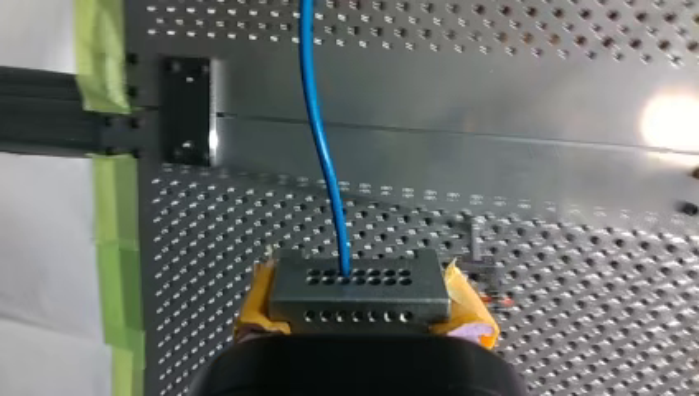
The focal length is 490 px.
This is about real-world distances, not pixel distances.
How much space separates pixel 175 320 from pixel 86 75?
26.2 centimetres

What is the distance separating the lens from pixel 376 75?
0.427 m

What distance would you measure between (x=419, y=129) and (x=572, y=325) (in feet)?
0.732

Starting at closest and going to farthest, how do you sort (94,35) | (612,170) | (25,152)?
(612,170) → (94,35) → (25,152)

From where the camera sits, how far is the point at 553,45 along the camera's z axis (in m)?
0.393

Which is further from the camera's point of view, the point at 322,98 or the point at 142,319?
the point at 142,319

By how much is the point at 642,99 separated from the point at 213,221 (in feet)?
1.284

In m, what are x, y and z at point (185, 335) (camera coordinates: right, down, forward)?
(-0.178, 0.133, 0.535)

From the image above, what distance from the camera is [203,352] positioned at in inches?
21.07

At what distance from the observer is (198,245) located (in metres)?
0.505

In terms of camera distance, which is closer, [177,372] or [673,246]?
[673,246]

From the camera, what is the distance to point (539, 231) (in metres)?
0.430

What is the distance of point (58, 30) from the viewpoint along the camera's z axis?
0.477m

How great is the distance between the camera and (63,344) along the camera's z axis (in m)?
0.576

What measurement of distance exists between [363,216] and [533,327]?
184 mm

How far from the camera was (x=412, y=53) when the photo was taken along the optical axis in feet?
1.365

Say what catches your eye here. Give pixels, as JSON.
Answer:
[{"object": "connector", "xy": [360, 289]}]

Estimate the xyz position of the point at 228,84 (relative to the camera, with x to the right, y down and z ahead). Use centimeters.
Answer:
(-11.3, -11.7, 45.7)
